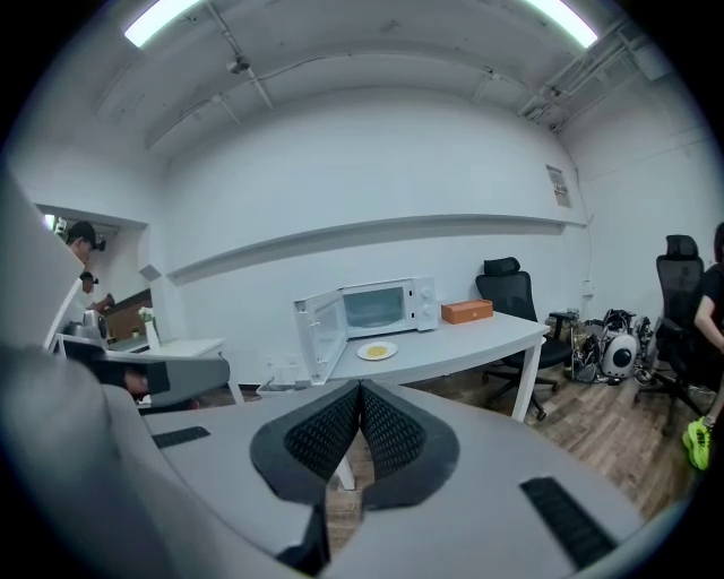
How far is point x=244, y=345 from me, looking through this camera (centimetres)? 155.1 centimetres
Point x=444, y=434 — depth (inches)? 2.0 inches
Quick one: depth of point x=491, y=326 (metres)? 0.667 metres
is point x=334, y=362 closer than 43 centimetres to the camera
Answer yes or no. no
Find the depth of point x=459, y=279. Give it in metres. 1.452 metres
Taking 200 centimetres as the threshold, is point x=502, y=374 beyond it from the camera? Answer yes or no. no
